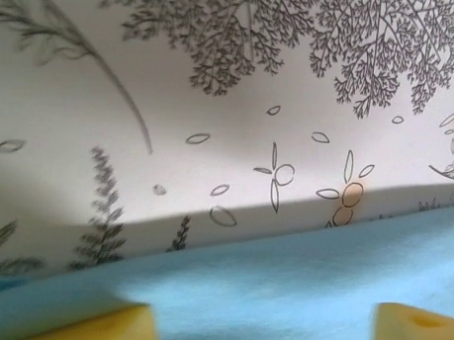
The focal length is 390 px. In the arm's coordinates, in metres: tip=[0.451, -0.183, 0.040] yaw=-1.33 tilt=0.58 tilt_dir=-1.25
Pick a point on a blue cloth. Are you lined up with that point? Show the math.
Blue cloth: pixel (264, 320)
Where the gripper would land: (239, 296)
Error right in the image ≈ 0.008 m
Error up in the image ≈ -0.011 m
Image right, in the arm's axes = (cos(yaw), sin(yaw)) = (cos(-1.33), sin(-1.33)) = (0.238, -0.971)
Image up, in the arm's axes = (-sin(yaw), cos(yaw)) = (0.971, 0.238)
Move = error right × image right + error up × image up = 0.008 × (0.238, -0.971) + (-0.011) × (0.971, 0.238) = (-0.009, -0.010) m
New position = tip + move = (0.451, -0.183) + (-0.009, -0.010) = (0.442, -0.193) m
Length of the move = √((-0.009)² + (-0.010)²) = 0.013 m
Lined up (within 0.02 m)? 0.013 < 0.02, so yes
